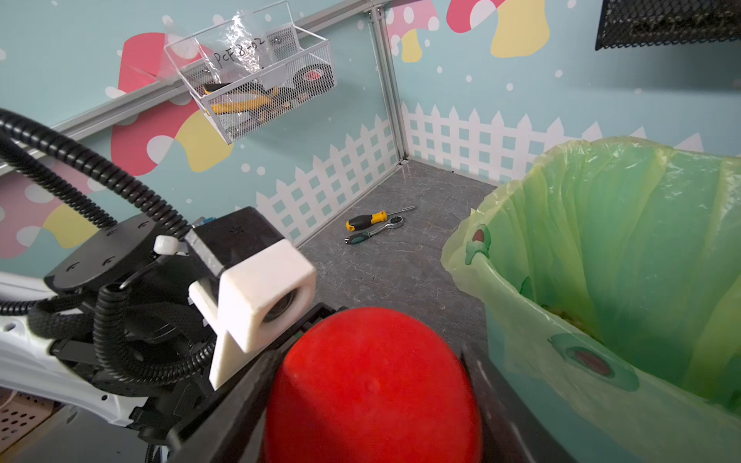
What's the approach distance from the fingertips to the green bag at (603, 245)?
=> 191 millimeters
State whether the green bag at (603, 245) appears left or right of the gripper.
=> Right
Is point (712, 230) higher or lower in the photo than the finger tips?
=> Higher
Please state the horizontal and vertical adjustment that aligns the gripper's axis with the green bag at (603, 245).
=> 268 millimeters to the right, 63 millimeters down
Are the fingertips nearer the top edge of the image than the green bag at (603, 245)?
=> No
